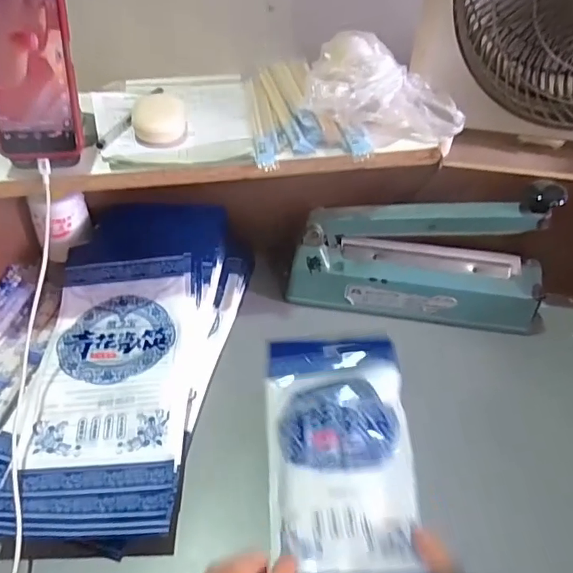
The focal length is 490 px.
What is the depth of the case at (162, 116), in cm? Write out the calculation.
Edges: (131, 119), (186, 119)
Real size ~ 6.1 cm
Size in the image = 186 - 131 = 55 px
Depth = focal length * real size / size in the image = 490 * 6.1 / 55 = 54.3 cm
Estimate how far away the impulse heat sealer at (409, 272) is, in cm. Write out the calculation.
Edges: (293, 254), (543, 288)
Real size ~ 30.2 cm
Size in the image = sqrt((543 - 293)**2 + (288 - 254)**2) = 252 px
Depth = focal length * real size / size in the image = 490 * 30.2 / 252 = 58.7 cm
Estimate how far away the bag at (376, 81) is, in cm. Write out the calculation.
Edges: (320, 50), (463, 130)
Real size ~ 18.3 cm
Size in the image = sqrt((463 - 320)**2 + (130 - 50)**2) = 164 px
Depth = focal length * real size / size in the image = 490 * 18.3 / 164 = 54.7 cm
